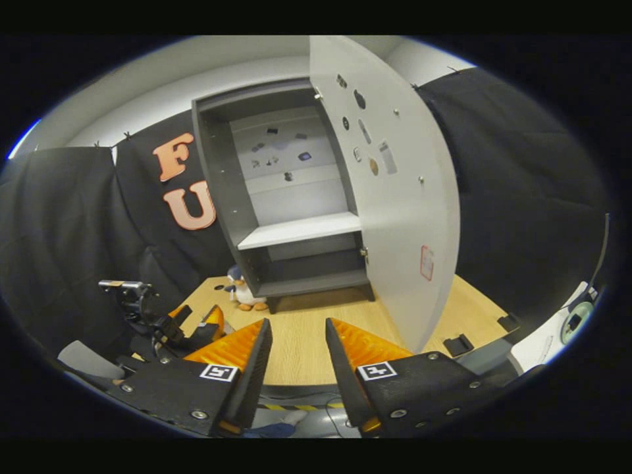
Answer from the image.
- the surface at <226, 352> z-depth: 94 millimeters
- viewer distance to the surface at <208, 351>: 90 millimeters
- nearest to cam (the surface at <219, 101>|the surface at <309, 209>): the surface at <219, 101>
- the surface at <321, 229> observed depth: 690 millimeters
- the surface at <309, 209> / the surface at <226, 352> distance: 901 millimeters
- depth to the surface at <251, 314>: 743 millimeters
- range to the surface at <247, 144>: 831 millimeters
